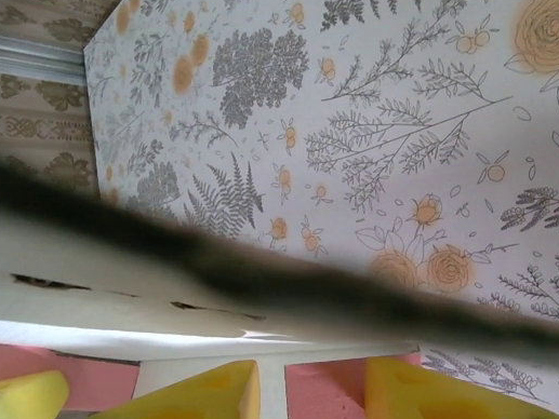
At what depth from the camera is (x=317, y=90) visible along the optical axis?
0.325 meters

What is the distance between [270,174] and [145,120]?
0.248m

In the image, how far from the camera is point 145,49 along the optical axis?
21.02 inches

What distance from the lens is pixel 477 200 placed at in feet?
0.778

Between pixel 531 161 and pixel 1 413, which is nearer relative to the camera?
pixel 1 413

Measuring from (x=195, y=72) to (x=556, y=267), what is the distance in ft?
1.244

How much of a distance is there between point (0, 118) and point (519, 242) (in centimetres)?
73.3

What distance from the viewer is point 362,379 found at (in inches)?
3.71

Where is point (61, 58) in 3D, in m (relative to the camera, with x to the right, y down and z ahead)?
(-0.358, -0.247, 0.716)

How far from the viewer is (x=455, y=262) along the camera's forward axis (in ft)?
0.813

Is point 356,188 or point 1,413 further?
point 356,188

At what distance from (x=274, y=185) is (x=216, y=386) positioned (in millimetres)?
295

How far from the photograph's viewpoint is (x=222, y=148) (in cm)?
42.2

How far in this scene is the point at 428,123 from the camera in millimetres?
258

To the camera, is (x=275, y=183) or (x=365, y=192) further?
(x=275, y=183)

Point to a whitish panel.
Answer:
[67, 272]

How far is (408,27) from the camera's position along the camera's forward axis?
26.6 cm

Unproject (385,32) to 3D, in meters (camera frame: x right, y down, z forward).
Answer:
(0.071, -0.118, 0.278)
